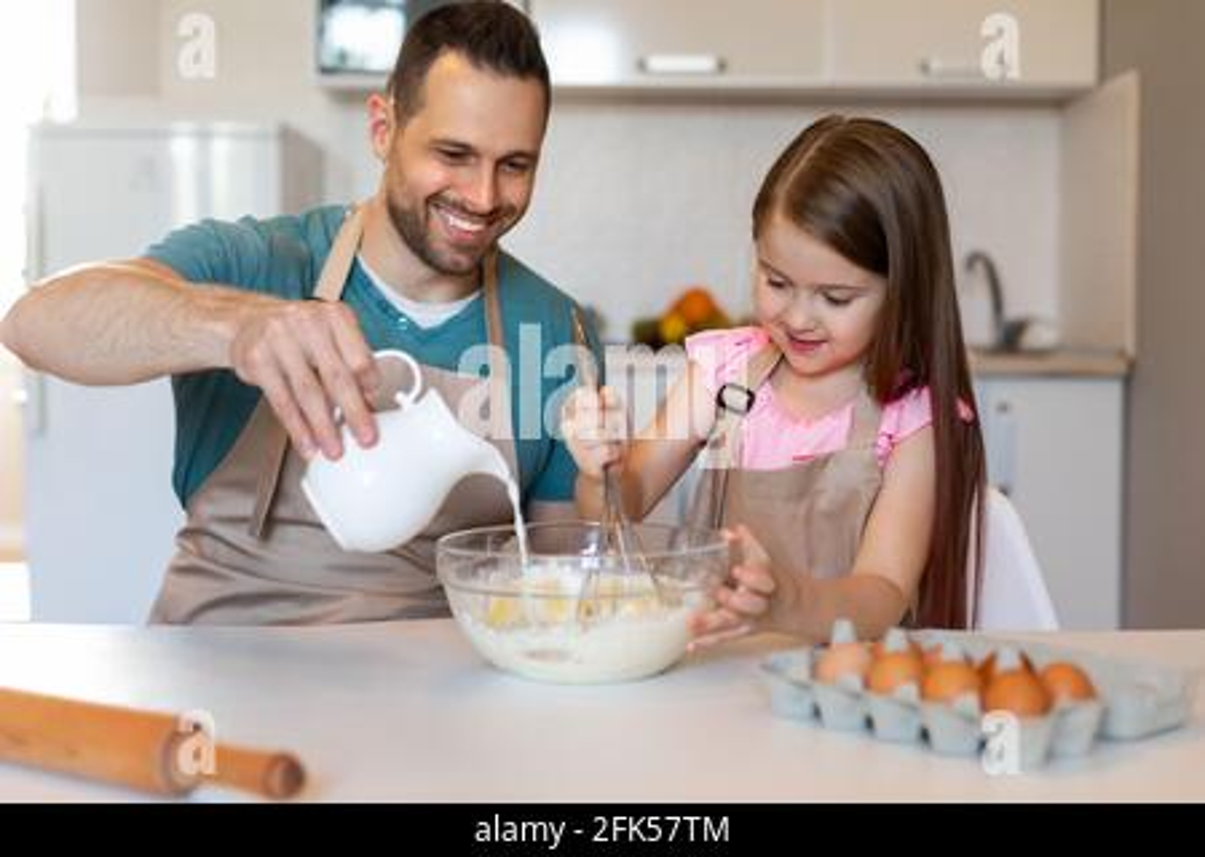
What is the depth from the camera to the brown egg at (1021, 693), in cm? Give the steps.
Edges: (982, 694), (1049, 694)
Real size across the line of sight ≈ 4.0 cm
Apparent size = 1049 - 982 = 67 px
Focal length ≈ 1440 px
Depth = focal length * real size / apparent size = 1440 * 4.0 / 67 = 86.0 cm
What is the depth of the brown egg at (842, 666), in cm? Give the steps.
Edges: (815, 663), (869, 663)
Real size across the line of sight ≈ 3.6 cm
Apparent size = 869 - 815 = 54 px
Depth = focal length * real size / apparent size = 1440 * 3.6 / 54 = 96.0 cm
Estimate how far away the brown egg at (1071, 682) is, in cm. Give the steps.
Edges: (1042, 682), (1092, 682)
Real size across the line of sight ≈ 3.2 cm
Apparent size = 1092 - 1042 = 50 px
Depth = focal length * real size / apparent size = 1440 * 3.2 / 50 = 92.2 cm
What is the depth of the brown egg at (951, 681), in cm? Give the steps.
Edges: (921, 681), (981, 681)
Real size across the line of sight ≈ 3.8 cm
Apparent size = 981 - 921 = 60 px
Depth = focal length * real size / apparent size = 1440 * 3.8 / 60 = 91.2 cm
